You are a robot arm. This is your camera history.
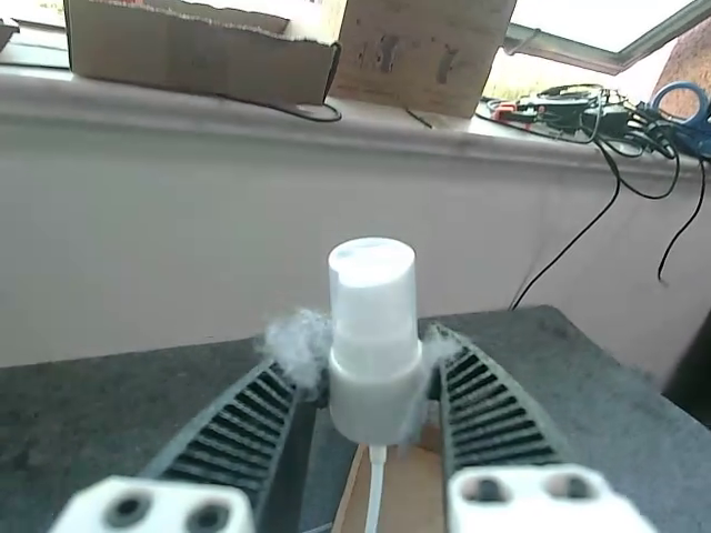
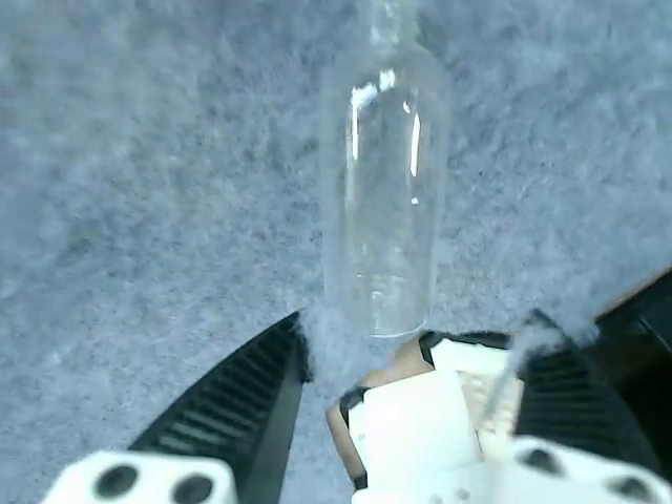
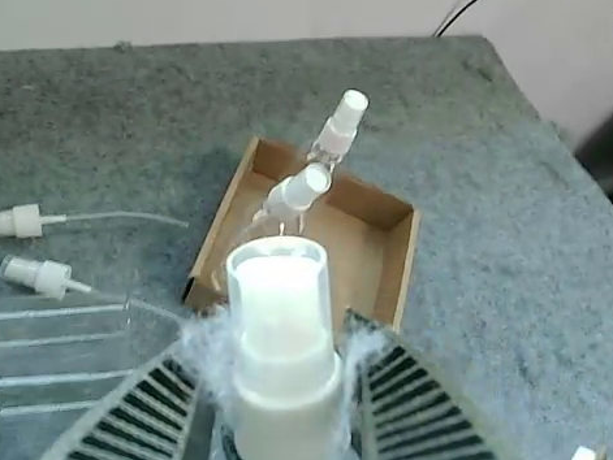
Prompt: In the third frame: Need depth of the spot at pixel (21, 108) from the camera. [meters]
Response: 0.468 m

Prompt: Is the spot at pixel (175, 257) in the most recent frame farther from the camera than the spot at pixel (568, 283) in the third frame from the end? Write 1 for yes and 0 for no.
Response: 0

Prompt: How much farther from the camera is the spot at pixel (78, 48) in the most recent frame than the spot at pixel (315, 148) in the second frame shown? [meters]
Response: 0.344 m

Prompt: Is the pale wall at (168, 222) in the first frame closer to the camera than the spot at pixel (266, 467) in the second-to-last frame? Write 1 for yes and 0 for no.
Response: 0

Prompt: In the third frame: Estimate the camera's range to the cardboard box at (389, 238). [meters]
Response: 0.519 m

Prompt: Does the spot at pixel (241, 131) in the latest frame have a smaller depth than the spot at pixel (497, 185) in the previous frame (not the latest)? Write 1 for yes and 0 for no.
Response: 0

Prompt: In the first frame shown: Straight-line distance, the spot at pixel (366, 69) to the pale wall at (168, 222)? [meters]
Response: 0.248 m

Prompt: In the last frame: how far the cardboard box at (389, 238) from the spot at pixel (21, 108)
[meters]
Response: 0.325 m

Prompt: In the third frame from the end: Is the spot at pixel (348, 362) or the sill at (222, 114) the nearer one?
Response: the spot at pixel (348, 362)

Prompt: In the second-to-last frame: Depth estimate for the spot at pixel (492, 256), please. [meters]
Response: 0.197 m

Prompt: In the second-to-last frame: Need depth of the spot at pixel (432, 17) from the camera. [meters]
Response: 0.157 m

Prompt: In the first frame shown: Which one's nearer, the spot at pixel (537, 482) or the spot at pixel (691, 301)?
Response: the spot at pixel (537, 482)

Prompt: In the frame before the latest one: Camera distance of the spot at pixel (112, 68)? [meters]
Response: 0.168 m

